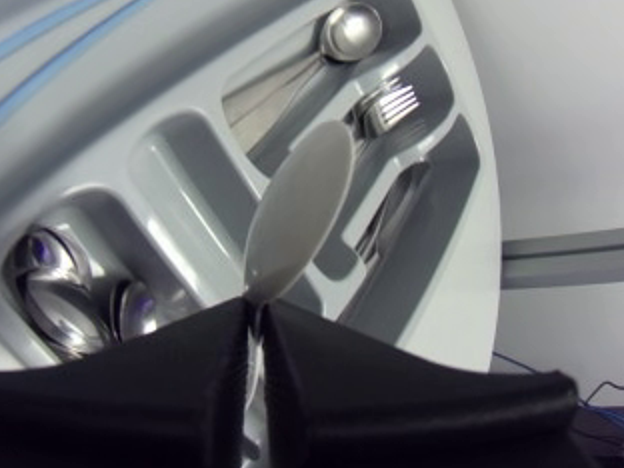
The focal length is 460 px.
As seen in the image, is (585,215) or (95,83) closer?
(95,83)

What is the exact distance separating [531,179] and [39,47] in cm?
79.9

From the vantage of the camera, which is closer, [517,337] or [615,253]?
[615,253]

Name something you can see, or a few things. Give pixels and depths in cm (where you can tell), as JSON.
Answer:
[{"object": "fork", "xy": [385, 107], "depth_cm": 34.8}, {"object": "spoons", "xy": [71, 279], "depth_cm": 16.5}, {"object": "spoon", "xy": [301, 207]}]

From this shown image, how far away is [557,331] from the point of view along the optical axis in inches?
38.76

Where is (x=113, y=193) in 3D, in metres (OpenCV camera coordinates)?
(-0.072, -0.014, 0.154)

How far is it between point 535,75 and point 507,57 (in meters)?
0.054

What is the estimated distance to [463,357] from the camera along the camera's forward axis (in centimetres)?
46.7

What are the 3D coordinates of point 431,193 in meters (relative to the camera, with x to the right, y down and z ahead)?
(0.102, -0.034, 0.380)

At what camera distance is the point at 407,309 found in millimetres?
297

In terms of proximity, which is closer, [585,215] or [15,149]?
[15,149]

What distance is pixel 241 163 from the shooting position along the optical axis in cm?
19.4

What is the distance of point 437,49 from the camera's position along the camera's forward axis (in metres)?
0.345

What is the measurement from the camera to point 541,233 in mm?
835

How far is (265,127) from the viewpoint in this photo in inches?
10.25

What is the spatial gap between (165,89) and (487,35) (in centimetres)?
60.8

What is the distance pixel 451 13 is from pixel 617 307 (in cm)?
74.1

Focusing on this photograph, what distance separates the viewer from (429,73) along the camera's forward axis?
1.160 feet
